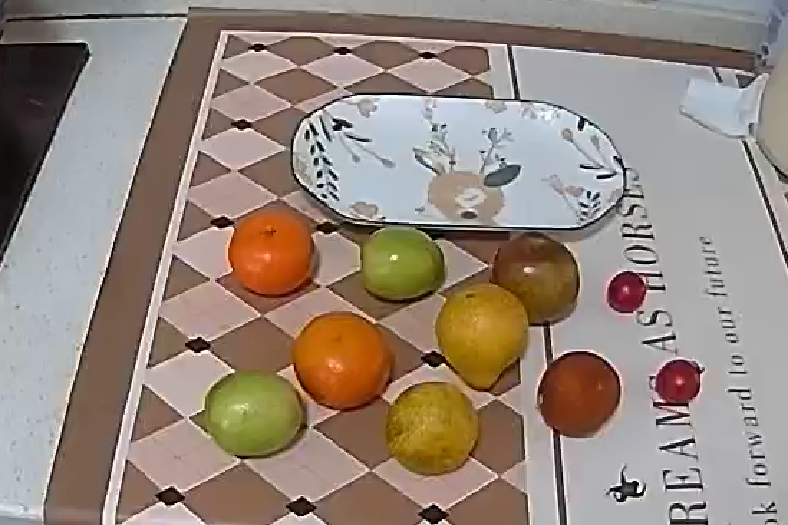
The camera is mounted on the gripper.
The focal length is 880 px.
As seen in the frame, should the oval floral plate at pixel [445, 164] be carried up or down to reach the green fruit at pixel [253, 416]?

Down.

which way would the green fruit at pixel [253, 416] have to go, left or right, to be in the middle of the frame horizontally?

Right.

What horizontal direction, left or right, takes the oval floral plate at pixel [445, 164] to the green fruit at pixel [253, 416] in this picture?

Left.

